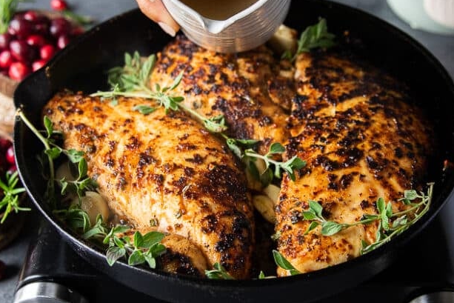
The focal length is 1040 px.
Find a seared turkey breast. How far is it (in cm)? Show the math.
Location: (346, 154)
Edges: (313, 270), (369, 65)
Span in the image = √((369 − 313)² + (270 − 65)²) = 213 px
Real span ≈ 12.2 cm
Depth = focal length × real span ÷ span in the image = 1040 × 12.2 ÷ 213 = 59.6 cm
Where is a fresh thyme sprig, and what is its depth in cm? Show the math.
Location: (215, 124)
Edges: (112, 68), (293, 176)
Span in the image = √((293 − 112)² + (176 − 68)²) = 211 px
Real span ≈ 12.7 cm
Depth = focal length × real span ÷ span in the image = 1040 × 12.7 ÷ 211 = 62.6 cm
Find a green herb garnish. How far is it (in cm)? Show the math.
Location: (381, 218)
Edges: (306, 230), (428, 209)
Span in the image = √((428 − 306)² + (230 − 209)²) = 124 px
Real span ≈ 6.7 cm
Depth = focal length × real span ÷ span in the image = 1040 × 6.7 ÷ 124 = 56.2 cm
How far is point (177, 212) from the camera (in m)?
0.58
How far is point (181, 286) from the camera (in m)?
0.53
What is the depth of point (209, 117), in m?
0.64
